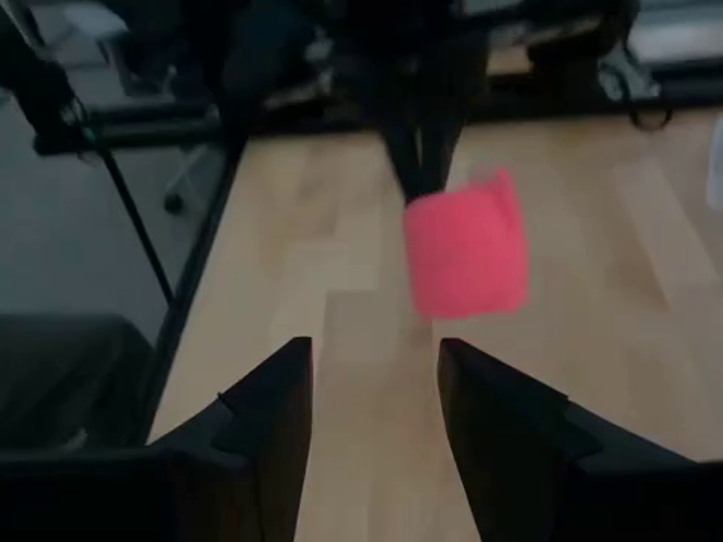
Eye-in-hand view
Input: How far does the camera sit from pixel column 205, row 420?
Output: 65 mm
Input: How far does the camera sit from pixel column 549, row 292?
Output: 394 mm
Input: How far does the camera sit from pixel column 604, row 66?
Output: 512 mm
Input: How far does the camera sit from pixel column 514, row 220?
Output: 212 mm
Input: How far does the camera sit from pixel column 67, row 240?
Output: 1614 mm
